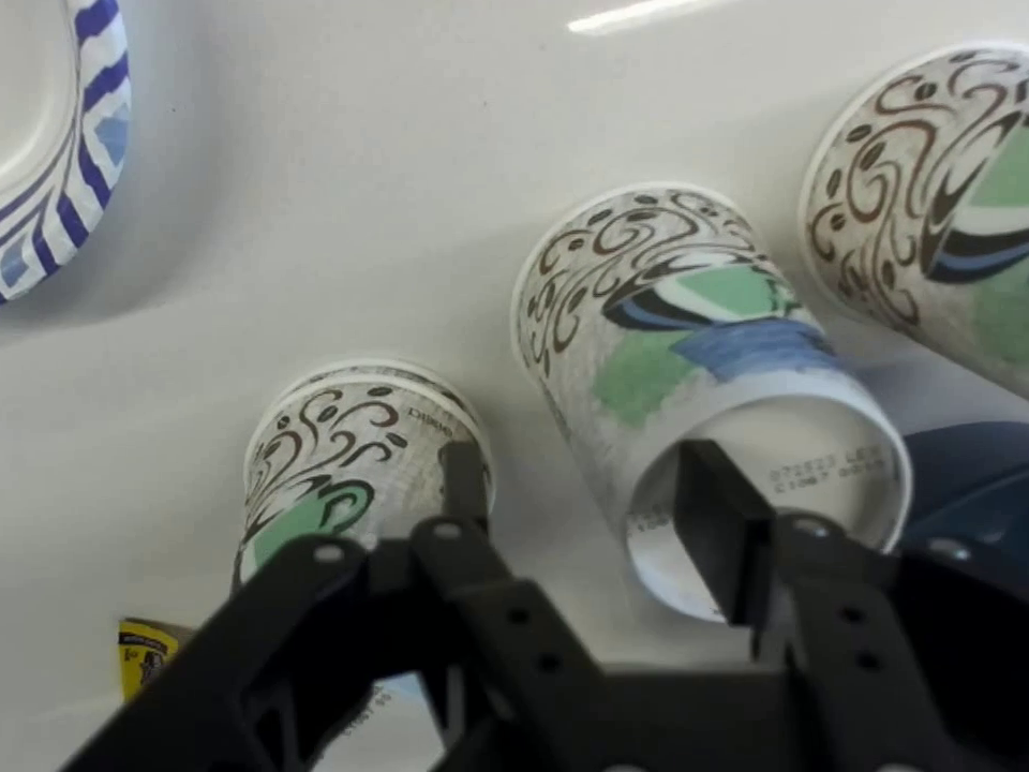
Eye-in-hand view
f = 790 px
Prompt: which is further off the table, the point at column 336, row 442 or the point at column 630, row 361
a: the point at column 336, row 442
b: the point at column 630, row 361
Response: b: the point at column 630, row 361

